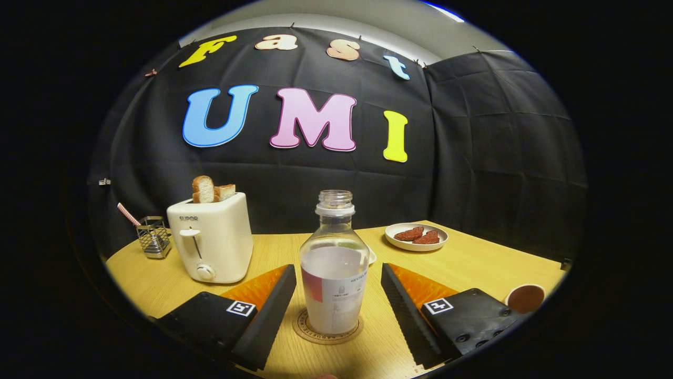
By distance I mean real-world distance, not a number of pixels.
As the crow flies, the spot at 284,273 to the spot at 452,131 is 116.6 centimetres.
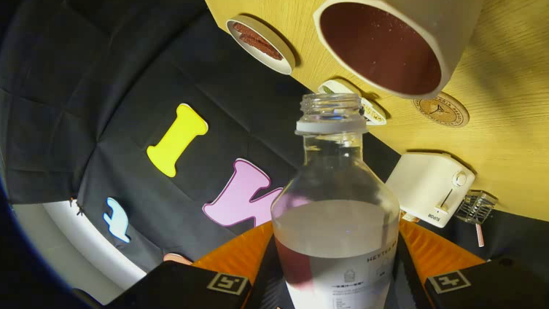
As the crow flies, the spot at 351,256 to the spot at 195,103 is 84.5 centimetres.
